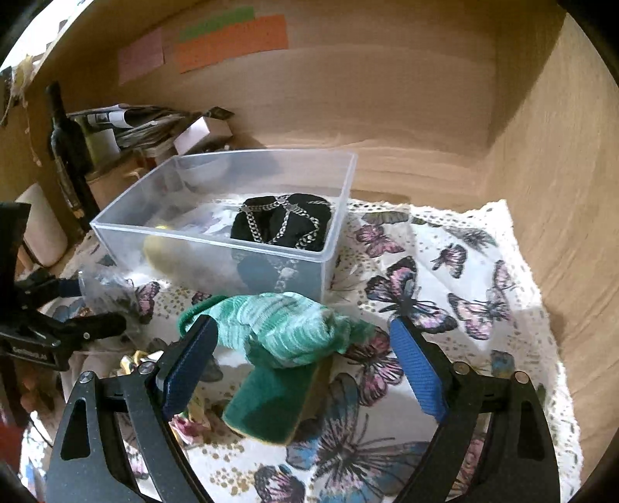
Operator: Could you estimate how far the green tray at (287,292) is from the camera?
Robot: I don't see the green tray anywhere in the frame.
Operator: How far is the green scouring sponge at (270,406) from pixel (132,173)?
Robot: ~310 millimetres
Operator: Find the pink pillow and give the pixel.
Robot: I can't see the pink pillow here.
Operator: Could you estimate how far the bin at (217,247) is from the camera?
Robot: ~141 millimetres
